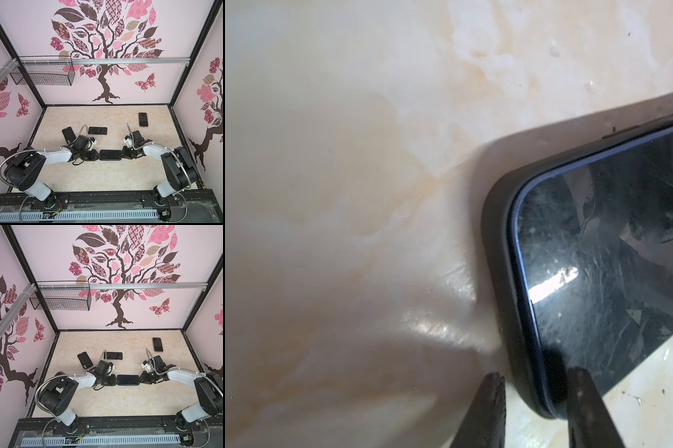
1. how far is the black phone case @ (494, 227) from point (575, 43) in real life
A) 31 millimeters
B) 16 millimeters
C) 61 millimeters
C
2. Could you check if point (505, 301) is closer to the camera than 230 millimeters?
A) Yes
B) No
A
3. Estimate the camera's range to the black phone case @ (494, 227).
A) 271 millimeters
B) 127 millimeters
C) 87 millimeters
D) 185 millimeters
C
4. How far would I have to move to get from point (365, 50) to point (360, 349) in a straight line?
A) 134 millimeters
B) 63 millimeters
B
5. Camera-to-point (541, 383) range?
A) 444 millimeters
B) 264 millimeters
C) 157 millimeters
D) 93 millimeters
D
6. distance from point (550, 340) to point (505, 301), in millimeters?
17 millimeters.
